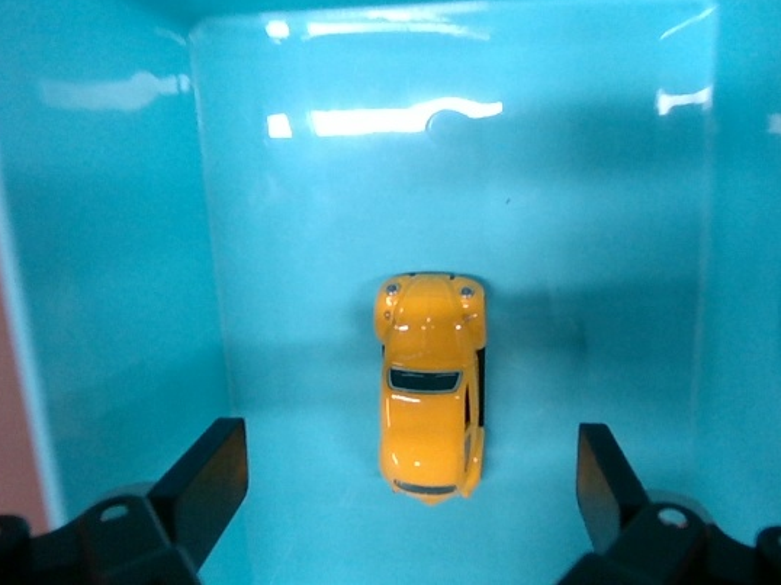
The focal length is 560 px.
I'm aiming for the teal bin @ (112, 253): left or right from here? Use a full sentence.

The lateral correction needed for the teal bin @ (112, 253) is to the left.

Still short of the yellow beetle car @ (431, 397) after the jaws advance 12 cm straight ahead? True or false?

False

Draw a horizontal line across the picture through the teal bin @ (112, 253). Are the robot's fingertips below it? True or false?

True.

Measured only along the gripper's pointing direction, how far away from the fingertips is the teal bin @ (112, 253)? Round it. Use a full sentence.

Moving straight along its axis, the tool tip reaches the level of the teal bin @ (112, 253) after 0.03 m.

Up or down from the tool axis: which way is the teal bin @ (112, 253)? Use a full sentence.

In the gripper's frame, pointing straight at the teal bin @ (112, 253) requires the gripper to move up.

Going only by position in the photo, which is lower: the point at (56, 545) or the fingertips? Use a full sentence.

The point at (56, 545) is lower in the photo.

